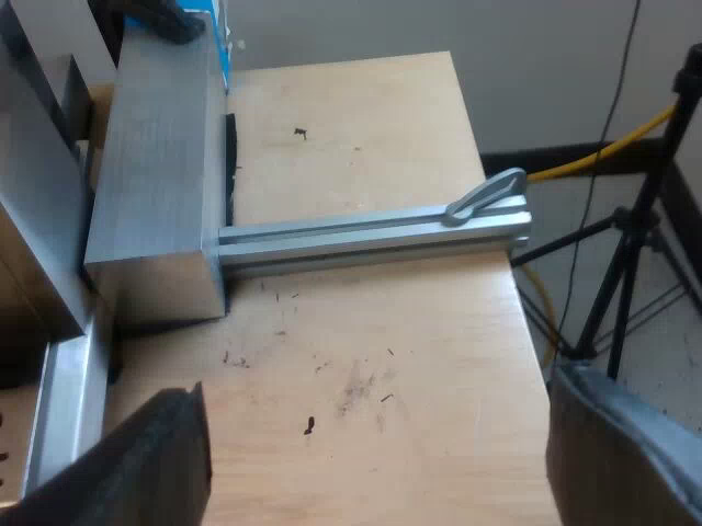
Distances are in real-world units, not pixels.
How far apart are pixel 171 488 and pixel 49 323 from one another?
0.379m

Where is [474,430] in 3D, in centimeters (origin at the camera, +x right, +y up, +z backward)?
(7.6, -10.4, -44.9)

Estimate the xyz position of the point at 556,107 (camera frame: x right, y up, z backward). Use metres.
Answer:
(0.423, 0.362, -1.459)

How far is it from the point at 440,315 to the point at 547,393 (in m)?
0.096

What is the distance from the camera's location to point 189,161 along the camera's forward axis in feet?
1.658

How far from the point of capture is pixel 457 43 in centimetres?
131.0

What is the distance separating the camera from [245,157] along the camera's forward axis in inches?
24.48

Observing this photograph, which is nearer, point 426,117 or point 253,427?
point 253,427

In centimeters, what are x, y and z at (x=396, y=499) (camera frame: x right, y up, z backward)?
(2.2, -14.1, -42.2)

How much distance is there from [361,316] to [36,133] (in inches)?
9.82

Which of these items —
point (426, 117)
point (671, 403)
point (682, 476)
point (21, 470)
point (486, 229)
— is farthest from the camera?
point (671, 403)

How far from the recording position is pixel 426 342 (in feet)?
1.611

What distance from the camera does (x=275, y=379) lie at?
477 millimetres

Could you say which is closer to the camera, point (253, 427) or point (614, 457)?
point (614, 457)

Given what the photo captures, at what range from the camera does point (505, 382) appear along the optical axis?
1.540 ft

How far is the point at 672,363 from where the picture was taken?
4.478 feet

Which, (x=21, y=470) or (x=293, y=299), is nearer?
(x=21, y=470)

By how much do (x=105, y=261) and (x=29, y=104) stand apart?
0.348ft

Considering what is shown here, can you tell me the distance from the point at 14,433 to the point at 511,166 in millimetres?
1359

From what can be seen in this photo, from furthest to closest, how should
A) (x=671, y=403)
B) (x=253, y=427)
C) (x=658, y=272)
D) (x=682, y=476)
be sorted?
(x=658, y=272) > (x=671, y=403) > (x=253, y=427) > (x=682, y=476)

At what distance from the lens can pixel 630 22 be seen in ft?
4.289

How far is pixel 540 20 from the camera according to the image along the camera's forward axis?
4.213ft

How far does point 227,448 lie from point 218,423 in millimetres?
20
